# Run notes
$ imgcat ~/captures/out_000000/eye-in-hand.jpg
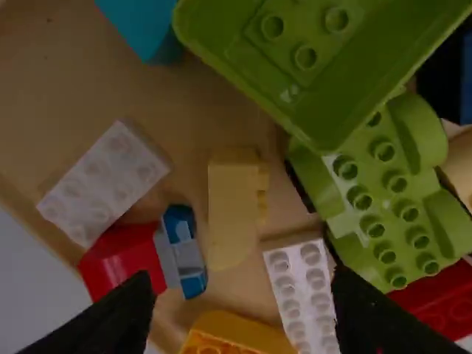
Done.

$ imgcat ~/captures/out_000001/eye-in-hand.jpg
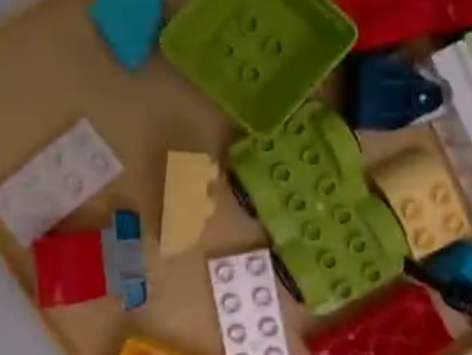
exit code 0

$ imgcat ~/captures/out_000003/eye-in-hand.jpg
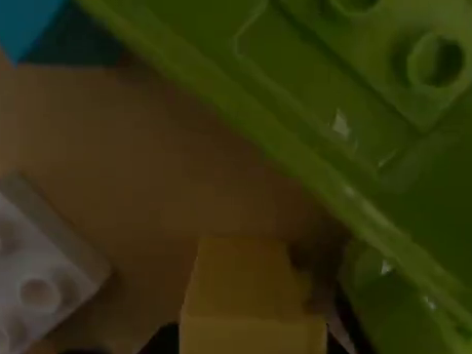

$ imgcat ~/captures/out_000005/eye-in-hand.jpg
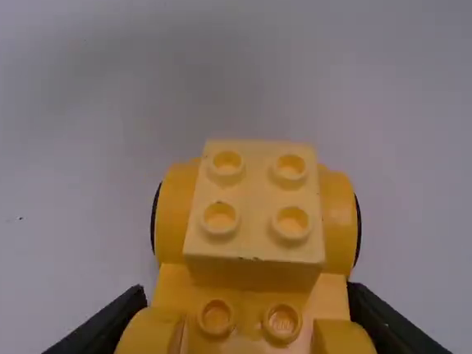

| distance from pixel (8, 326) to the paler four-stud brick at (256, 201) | 8 centimeters |
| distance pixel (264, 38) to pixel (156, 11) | 7 centimeters |
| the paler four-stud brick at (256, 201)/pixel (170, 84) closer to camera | the paler four-stud brick at (256, 201) |
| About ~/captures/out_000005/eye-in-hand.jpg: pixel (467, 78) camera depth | 19 centimeters |
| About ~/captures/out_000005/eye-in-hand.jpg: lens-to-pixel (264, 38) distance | 20 centimeters |
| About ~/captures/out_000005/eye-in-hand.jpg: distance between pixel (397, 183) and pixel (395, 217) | 2 centimeters |
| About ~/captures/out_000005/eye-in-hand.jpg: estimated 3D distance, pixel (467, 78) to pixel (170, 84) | 17 centimeters |
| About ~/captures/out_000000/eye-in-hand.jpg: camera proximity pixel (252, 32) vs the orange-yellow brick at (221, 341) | pixel (252, 32) |
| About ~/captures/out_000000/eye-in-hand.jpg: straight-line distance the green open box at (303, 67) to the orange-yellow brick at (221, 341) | 14 centimeters |
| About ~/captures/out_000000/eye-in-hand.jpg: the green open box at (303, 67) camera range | 11 centimeters |
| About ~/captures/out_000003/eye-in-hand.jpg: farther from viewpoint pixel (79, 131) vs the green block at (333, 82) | pixel (79, 131) |
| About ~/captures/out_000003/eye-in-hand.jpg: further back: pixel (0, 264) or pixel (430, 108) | pixel (0, 264) |
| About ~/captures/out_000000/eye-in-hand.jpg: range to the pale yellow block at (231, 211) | 12 centimeters |
